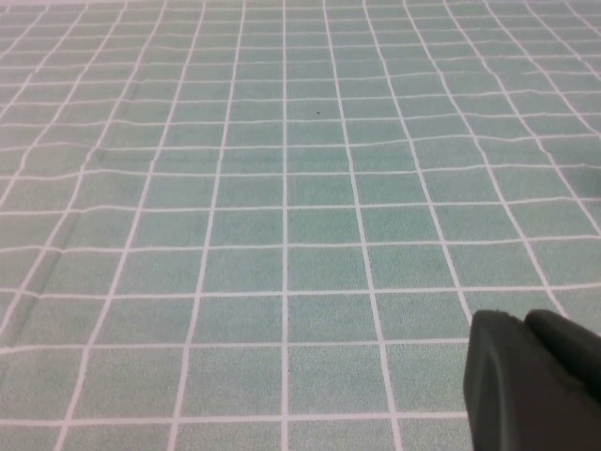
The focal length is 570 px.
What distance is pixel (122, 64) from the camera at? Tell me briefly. Pixel (122, 64) sits about 56.9cm away.
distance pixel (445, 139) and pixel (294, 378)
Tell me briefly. I get 25.0cm.
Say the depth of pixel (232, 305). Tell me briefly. That's 31.4cm.
